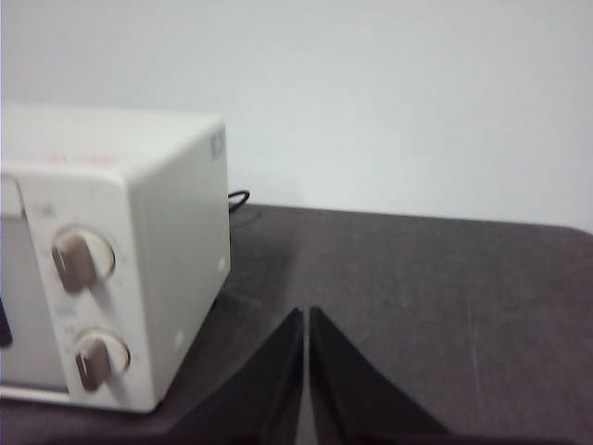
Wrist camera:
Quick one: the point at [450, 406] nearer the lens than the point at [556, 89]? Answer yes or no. Yes.
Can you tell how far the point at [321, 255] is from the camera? 23.1 inches.
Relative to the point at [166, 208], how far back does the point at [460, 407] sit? 2.8 inches.
